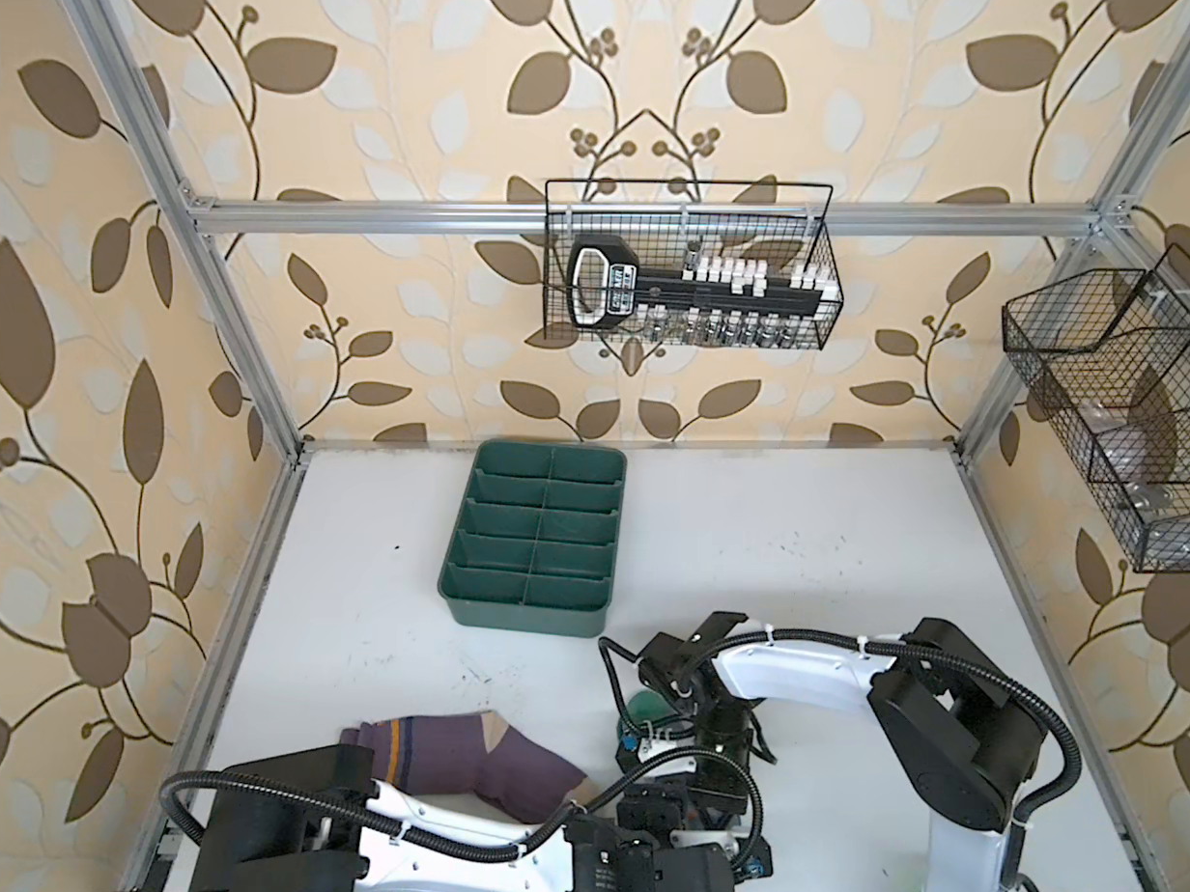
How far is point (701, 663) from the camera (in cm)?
66.0
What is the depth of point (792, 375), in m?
1.15
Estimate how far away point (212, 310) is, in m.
1.02
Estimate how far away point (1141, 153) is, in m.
0.85
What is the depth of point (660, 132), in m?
0.87
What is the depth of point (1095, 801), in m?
0.85
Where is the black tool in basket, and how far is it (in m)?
(609, 285), 0.847 m
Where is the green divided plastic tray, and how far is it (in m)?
(528, 552), 1.012 m
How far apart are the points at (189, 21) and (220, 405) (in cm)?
47.9
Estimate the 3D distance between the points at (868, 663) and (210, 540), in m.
0.90
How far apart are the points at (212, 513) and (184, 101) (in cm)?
52.2
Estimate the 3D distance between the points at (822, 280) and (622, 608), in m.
0.51
